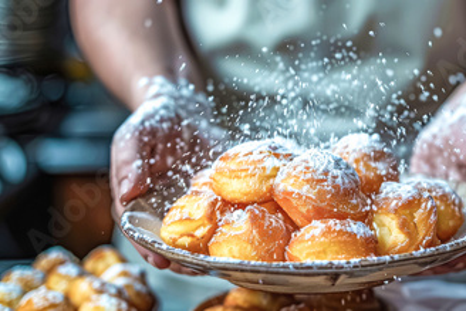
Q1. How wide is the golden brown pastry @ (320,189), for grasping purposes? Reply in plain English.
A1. That'd be about 7.3 centimeters.

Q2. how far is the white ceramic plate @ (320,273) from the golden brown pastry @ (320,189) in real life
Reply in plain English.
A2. Straight line: 9.6 centimeters.

